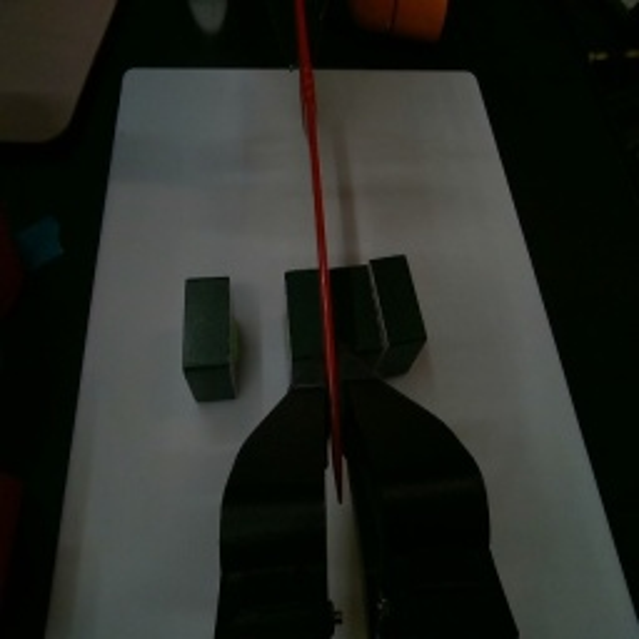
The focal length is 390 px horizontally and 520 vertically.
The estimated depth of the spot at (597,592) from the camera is 18.0 centimeters.
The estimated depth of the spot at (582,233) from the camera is 25.8 centimeters.
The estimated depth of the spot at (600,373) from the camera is 22.3 centimeters.
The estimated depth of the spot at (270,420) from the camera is 9.7 centimeters.
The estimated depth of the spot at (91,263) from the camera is 22.1 centimeters.
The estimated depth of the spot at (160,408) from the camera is 19.6 centimeters.
